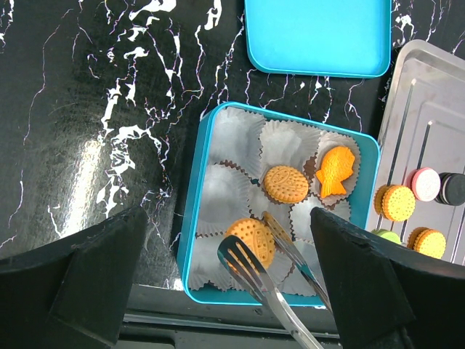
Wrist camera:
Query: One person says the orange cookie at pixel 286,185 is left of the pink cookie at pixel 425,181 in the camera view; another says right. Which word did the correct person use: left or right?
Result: left
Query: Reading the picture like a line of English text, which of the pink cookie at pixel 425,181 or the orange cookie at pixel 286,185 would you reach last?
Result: the pink cookie
